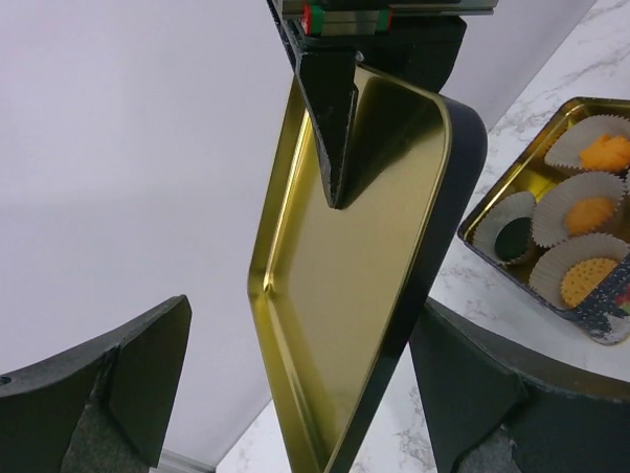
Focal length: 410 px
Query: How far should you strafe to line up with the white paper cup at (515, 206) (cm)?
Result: Right 22.2 cm
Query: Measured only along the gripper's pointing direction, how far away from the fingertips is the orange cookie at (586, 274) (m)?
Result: 0.111 m
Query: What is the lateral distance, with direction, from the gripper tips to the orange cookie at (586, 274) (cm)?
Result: Right 22.9 cm
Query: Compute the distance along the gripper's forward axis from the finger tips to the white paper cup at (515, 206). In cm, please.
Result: 22.2 cm
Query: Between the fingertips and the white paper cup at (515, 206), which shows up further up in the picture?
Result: The white paper cup at (515, 206)
